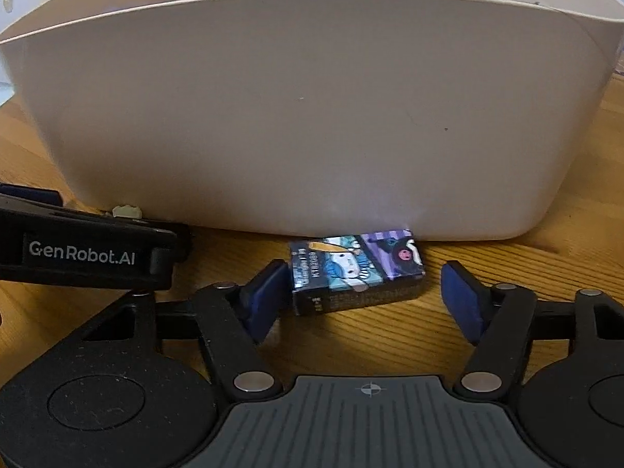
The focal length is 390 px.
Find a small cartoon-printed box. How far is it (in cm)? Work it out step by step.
Location: (373, 268)
Edges: (292, 278), (422, 264)
Size in the image = √((422 - 292)² + (278 - 264)²) = 131 px
Actual size ≈ 4.6 cm
Depth = focal length · actual size / size in the image = 390 · 4.6 / 131 = 13.7 cm
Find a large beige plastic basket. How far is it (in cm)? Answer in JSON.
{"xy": [293, 82], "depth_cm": 11.1}
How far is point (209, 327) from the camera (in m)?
0.074
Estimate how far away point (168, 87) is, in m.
0.113
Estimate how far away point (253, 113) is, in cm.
12.0
